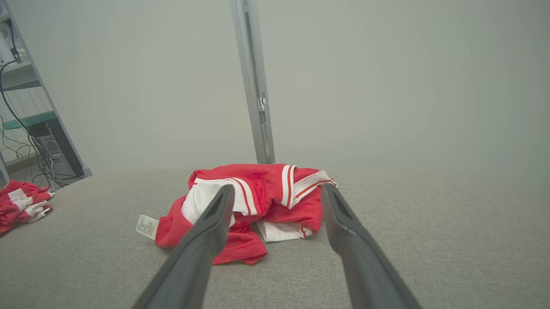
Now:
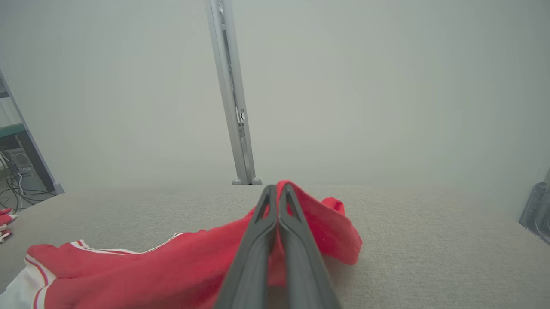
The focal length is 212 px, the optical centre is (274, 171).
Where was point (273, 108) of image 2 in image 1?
[295, 93]
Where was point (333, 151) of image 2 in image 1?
[355, 137]
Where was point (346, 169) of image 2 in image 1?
[368, 156]
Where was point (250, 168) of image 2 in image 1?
[270, 154]
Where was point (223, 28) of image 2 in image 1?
[246, 11]
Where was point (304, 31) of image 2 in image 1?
[328, 13]
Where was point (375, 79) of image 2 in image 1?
[402, 61]
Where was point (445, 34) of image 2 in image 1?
[478, 14]
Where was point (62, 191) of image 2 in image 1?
[91, 174]
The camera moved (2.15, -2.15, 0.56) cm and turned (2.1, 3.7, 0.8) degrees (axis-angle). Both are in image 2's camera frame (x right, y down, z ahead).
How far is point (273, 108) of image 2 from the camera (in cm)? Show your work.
Same point in image 1: (295, 93)
Lens distortion: small
With the camera's turn undone = (295, 93) rotated by (-2.1, -3.7, -0.8) degrees = (280, 102)
Disparity in x = 280 - 273 = 7 px, too small to triangulate
Estimated depth ≈ 70.0 cm
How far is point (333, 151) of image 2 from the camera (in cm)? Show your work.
Same point in image 1: (355, 137)
Lens distortion: small
With the camera's turn undone = (355, 137) rotated by (-2.1, -3.7, -0.8) degrees = (339, 145)
Disparity in x = 339 - 333 = 6 px, too small to triangulate
Estimated depth ≈ 71.6 cm
